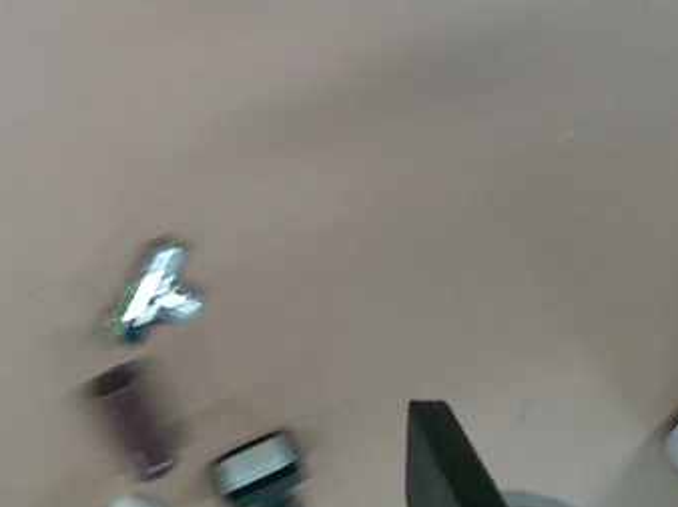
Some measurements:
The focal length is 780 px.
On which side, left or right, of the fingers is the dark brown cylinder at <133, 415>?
I'd say left.
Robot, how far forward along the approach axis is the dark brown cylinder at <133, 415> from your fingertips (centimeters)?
I'd say 25.7 cm.
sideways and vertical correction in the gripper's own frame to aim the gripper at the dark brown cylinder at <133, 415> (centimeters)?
The gripper should go 4.2 cm left and 10.7 cm down.
